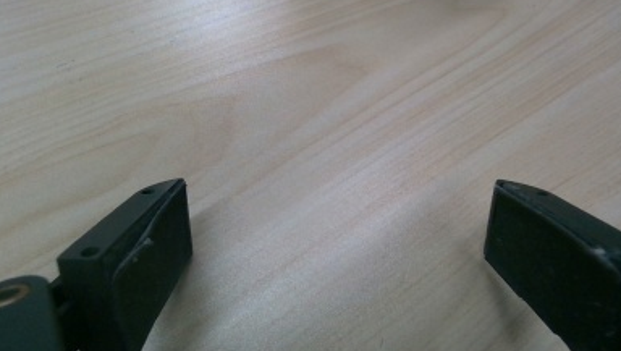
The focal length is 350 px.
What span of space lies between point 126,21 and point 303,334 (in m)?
0.141

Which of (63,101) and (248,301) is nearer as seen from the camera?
(248,301)

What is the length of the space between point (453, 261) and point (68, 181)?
12.3 centimetres

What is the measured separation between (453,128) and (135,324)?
11.8 centimetres

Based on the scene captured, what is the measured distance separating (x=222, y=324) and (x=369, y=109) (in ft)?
0.291

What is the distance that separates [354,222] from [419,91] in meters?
0.063

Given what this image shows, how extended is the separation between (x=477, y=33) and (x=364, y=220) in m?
0.108

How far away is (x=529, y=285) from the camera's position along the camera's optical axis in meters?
0.078

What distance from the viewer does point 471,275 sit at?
0.106 metres

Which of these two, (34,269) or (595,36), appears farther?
(595,36)

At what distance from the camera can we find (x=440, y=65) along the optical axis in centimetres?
14.7

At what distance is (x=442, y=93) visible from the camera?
0.458 feet

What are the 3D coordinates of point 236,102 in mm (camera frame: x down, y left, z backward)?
(-27, 27, -130)

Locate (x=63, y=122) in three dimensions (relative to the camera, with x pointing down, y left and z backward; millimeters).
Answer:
(-19, 87, -120)

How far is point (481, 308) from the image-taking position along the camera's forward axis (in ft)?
0.335

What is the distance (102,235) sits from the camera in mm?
63

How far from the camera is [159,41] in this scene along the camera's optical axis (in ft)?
0.464

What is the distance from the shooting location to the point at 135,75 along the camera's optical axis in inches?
5.21

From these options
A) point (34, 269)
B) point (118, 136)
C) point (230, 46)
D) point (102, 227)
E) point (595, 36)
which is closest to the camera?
point (102, 227)

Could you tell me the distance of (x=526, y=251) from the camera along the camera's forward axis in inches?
3.08

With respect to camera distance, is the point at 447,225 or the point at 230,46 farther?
the point at 230,46

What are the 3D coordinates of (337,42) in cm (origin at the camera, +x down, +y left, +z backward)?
(-5.6, -1.1, -14.9)

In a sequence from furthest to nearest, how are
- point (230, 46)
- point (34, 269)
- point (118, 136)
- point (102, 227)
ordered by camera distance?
point (230, 46) → point (118, 136) → point (34, 269) → point (102, 227)
